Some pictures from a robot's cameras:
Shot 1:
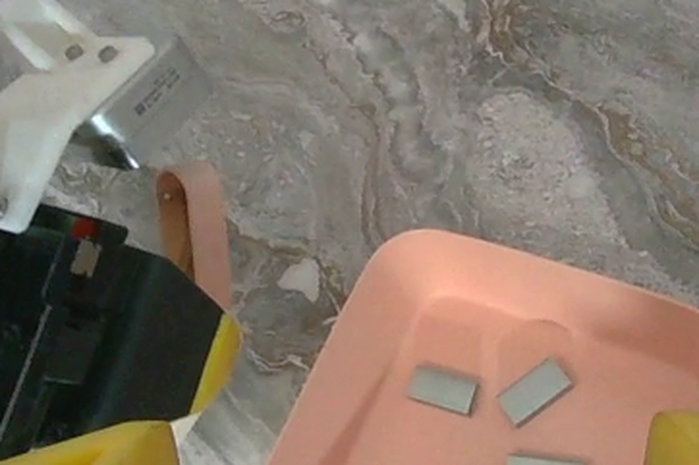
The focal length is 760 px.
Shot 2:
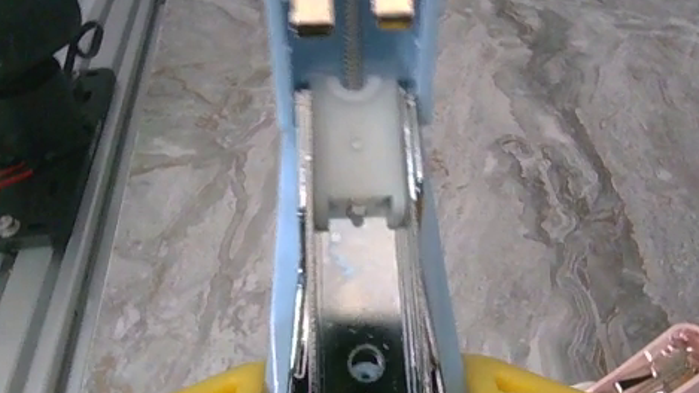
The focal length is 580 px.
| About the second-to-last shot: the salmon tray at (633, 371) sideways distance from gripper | 3 inches to the right. |
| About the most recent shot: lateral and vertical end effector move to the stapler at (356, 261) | 0 inches to the left, 1 inch up. |
